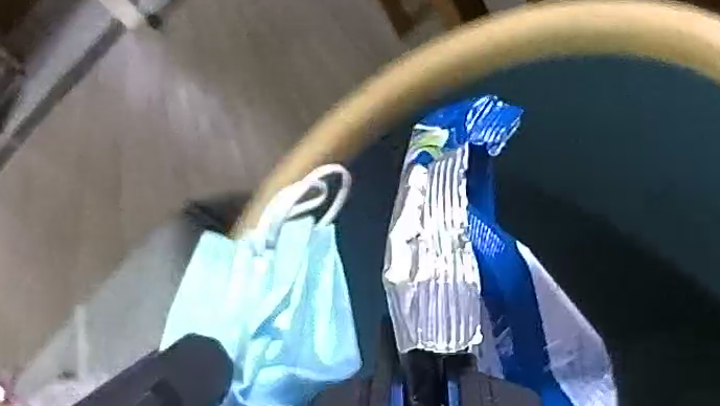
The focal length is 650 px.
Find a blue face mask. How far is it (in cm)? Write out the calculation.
Position in the image: (266, 296)
Edges: (170, 309), (349, 299)
Apparent size = √((349 - 170)² + (309 - 299)²) = 179 px
Physical size ≈ 5.3 cm
Depth = focal length · physical size / apparent size = 650 · 5.3 / 179 = 19.2 cm
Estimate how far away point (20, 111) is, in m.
1.95
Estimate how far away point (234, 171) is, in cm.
85.9
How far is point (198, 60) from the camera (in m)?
1.19
